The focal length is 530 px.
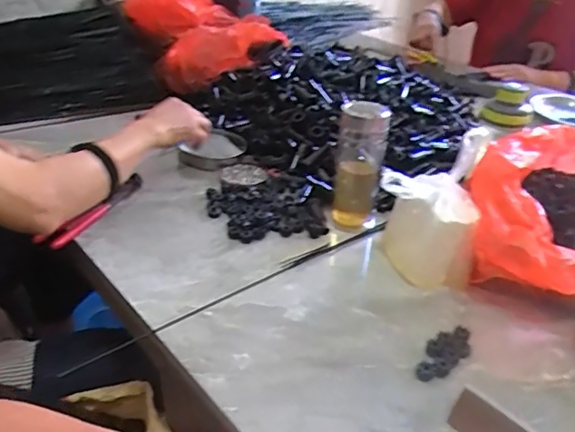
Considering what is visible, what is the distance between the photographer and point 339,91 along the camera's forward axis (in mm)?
1044

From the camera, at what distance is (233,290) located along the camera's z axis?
0.642 metres

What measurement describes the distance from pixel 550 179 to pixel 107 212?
0.644 meters

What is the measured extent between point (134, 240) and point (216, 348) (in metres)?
0.238

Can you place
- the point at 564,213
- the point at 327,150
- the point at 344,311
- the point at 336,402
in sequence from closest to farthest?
1. the point at 336,402
2. the point at 344,311
3. the point at 564,213
4. the point at 327,150

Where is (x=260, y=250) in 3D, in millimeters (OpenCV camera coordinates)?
(-36, 47, 714)

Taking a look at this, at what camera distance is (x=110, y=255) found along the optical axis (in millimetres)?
688

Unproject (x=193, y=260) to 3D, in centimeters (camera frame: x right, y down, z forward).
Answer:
(-12.2, 5.7, 68.7)

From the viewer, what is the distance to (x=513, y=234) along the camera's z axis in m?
0.602

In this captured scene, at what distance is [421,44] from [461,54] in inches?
24.88

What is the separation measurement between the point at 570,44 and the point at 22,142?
1.415 m

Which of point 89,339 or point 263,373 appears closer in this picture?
point 263,373

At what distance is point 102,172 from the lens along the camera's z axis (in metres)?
0.686

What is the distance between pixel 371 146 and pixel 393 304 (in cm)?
22.2

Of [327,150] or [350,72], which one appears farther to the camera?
[350,72]

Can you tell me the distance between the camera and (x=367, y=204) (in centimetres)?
77.3

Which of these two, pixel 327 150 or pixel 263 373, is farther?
pixel 327 150

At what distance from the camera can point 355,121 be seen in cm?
70.8

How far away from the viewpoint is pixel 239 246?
0.722m

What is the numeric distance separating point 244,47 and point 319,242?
614mm

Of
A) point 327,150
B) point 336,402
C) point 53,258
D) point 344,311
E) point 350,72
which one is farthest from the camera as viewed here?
point 350,72

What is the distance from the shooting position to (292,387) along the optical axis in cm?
52.3

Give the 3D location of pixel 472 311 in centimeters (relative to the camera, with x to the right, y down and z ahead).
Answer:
(21.6, 11.2, 61.8)
